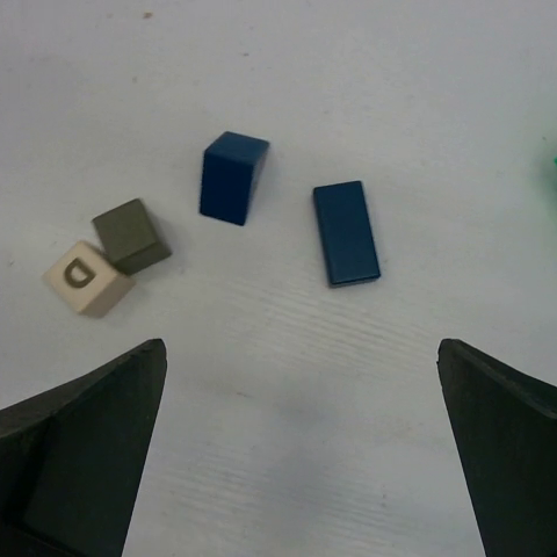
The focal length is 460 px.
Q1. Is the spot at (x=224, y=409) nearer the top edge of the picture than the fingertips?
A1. No

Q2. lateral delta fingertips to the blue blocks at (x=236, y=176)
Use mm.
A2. 40 millimeters to the left

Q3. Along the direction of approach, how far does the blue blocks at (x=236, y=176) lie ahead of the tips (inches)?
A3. About 5.1 inches

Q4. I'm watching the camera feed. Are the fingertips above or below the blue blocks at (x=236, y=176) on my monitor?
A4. Below

